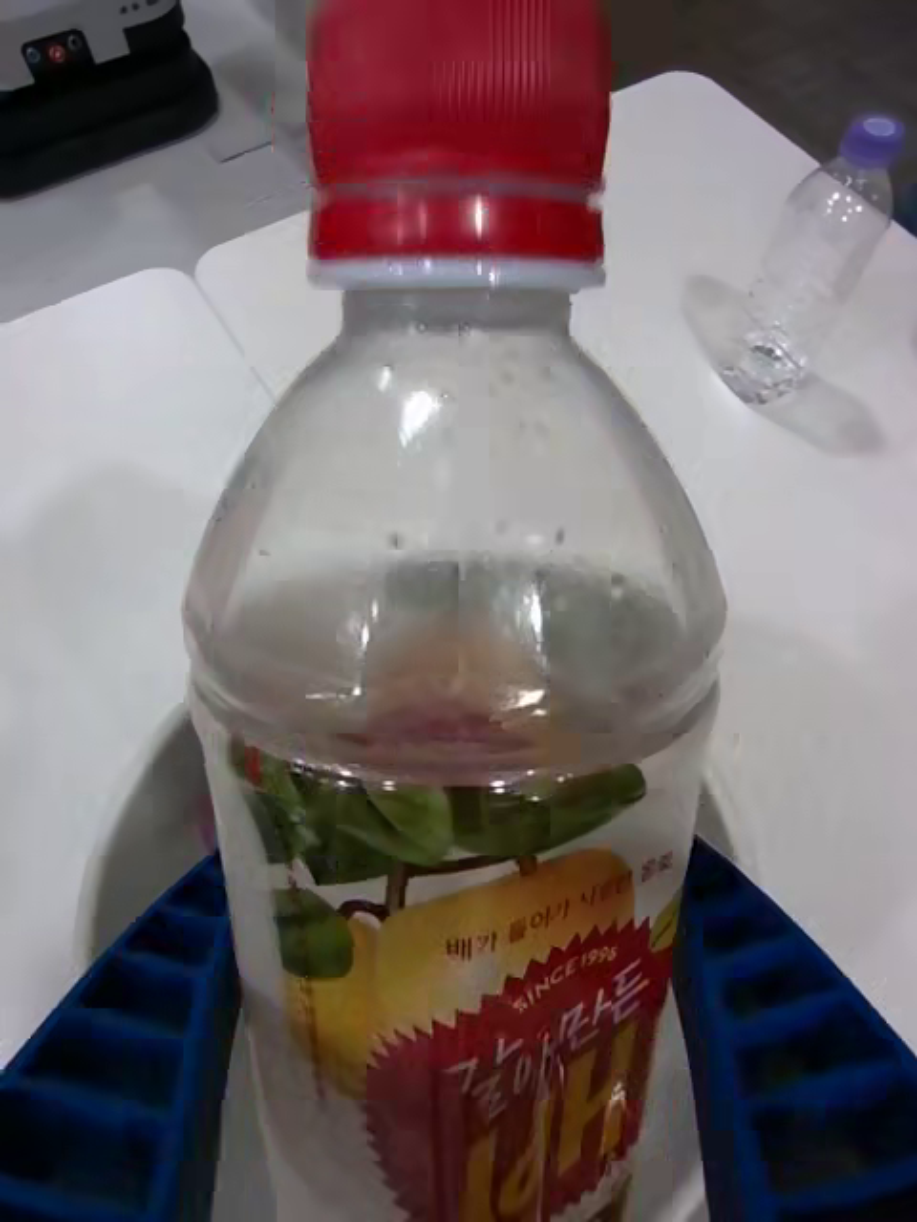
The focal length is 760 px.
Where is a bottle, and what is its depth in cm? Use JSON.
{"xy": [830, 231], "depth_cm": 48.6}
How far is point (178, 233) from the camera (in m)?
1.893
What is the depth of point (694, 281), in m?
0.671
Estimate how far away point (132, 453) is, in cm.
57.9
